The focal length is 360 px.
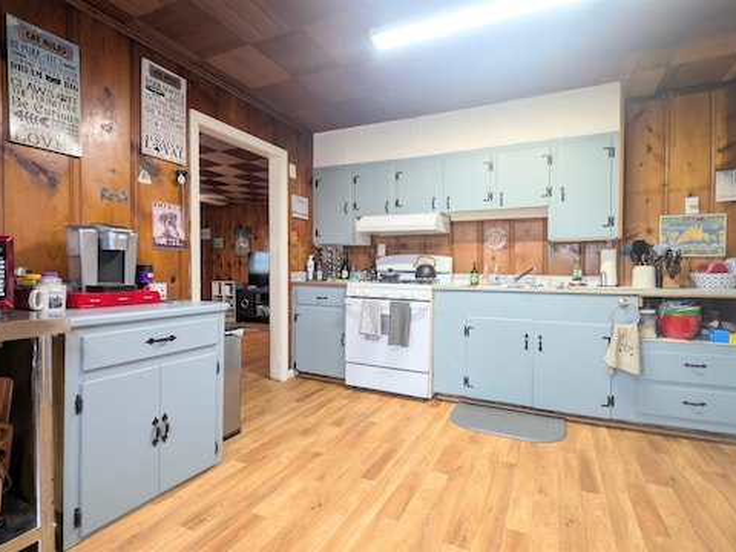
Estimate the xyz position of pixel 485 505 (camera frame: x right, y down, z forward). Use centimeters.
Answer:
(56, 107, 160)

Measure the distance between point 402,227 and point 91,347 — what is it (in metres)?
2.40

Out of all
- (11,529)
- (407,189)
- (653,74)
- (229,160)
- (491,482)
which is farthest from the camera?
(229,160)

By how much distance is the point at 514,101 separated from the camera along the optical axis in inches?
114

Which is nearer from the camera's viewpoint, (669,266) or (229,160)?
(669,266)

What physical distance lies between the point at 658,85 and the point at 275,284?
3676mm

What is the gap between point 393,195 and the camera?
11.3ft

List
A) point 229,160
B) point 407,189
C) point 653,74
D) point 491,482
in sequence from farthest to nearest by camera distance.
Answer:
point 229,160, point 407,189, point 653,74, point 491,482

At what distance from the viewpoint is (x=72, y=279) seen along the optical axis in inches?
77.2

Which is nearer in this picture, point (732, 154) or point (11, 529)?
point (11, 529)

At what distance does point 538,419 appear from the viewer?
8.00ft

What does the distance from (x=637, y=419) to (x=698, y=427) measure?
34 cm

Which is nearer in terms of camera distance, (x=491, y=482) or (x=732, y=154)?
(x=491, y=482)

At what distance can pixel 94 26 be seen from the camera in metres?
2.22

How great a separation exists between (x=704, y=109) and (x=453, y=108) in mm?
1976

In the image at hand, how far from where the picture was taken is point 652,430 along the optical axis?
218 centimetres

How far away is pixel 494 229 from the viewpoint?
3245 mm

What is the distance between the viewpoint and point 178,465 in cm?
186

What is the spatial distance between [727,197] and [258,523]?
12.2 feet

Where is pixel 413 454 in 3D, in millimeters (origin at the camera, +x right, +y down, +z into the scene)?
(287, 1056, 2084)

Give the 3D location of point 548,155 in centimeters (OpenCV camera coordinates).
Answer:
(149, -98, 274)

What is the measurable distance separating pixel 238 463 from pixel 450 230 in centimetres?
252

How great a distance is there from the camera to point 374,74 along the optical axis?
8.77 ft
